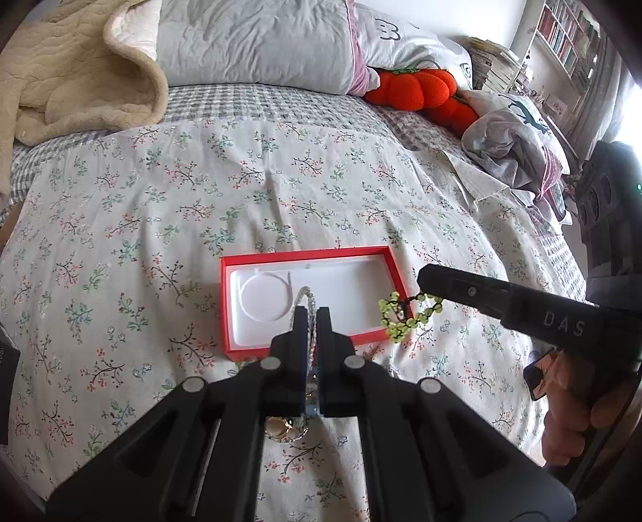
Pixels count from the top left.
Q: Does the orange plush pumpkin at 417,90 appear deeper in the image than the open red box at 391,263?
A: Yes
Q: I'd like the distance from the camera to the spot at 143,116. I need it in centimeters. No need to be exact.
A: Approximately 33 cm.
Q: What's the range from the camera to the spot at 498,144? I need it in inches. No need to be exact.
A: I'd say 21 in.
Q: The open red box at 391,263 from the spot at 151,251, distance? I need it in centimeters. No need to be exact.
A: Roughly 28 cm in a straight line.
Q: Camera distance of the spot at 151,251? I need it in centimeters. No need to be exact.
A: It's roughly 26 cm from the lens.
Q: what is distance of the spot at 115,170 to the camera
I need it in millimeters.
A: 326 mm or so.
